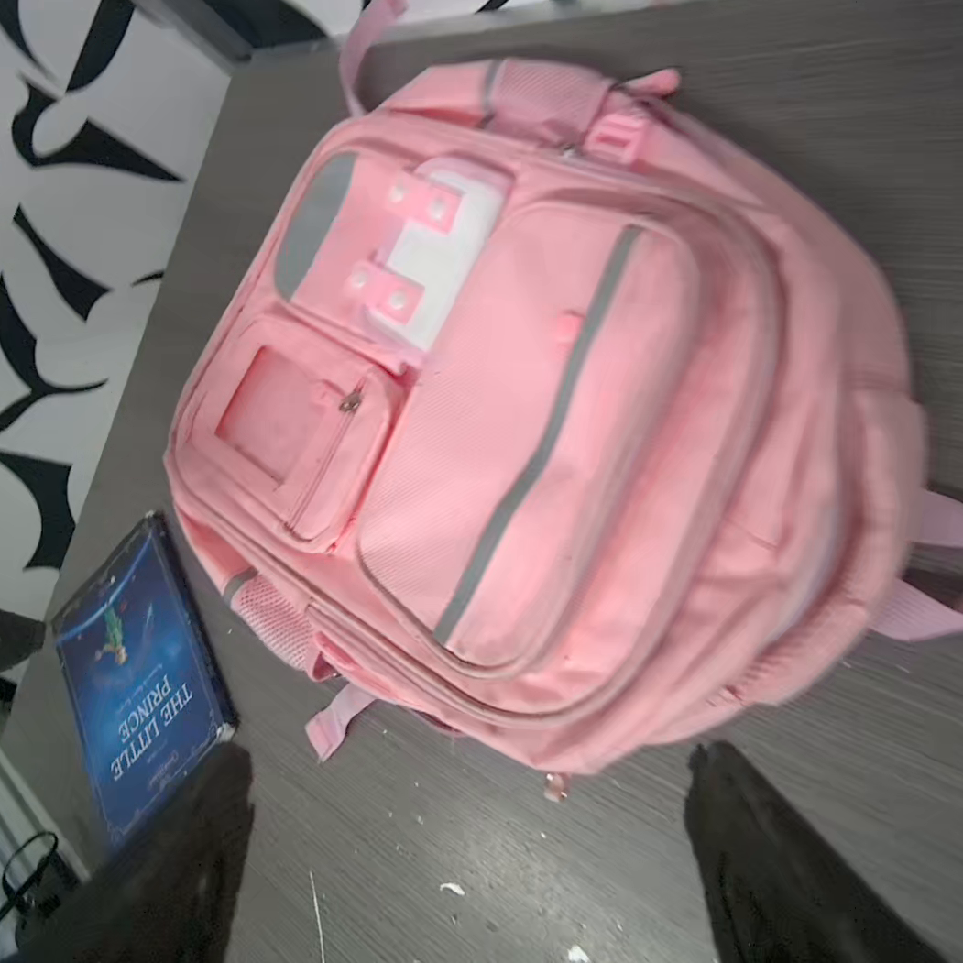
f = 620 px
| EE vertical move in image to aim at the pink buckle at pixel (418,201) | Up |
| measured fingertip distance to the bag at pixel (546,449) | 220 mm |
| measured depth of the pink buckle at pixel (418,201) | 395 mm |
| the pink buckle at pixel (418,201) lateral side vs the fingertips | Left |
